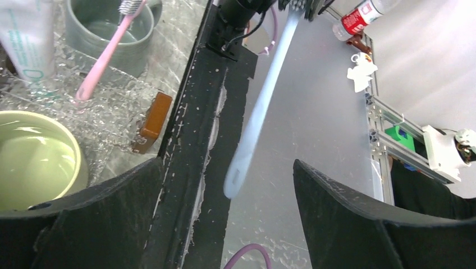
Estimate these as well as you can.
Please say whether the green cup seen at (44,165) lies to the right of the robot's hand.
No.
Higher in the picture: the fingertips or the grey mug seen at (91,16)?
The grey mug seen at (91,16) is higher in the picture.
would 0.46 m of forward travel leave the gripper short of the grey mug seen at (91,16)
No.
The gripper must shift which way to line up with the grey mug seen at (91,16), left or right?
Left for the grey mug seen at (91,16).
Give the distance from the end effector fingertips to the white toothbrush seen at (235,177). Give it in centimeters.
Something like 5.8 cm.
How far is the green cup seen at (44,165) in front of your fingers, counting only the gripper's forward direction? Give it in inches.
That'd be 2.5 in.
